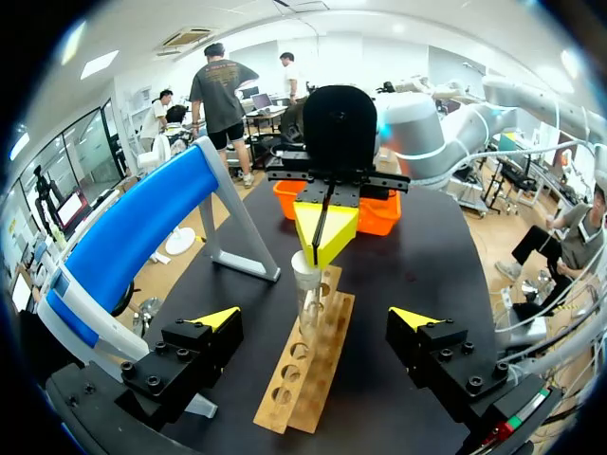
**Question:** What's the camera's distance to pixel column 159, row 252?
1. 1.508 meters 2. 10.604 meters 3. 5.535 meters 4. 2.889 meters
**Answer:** 1

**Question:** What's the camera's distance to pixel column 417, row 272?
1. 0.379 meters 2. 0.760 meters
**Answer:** 1

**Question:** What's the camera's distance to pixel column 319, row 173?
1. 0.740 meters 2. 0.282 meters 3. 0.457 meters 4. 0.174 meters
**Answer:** 4

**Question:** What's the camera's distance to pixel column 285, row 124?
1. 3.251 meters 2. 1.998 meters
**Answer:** 2

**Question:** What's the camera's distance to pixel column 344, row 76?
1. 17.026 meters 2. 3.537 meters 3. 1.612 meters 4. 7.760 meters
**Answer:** 2

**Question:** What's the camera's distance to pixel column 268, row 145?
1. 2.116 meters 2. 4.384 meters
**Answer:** 1

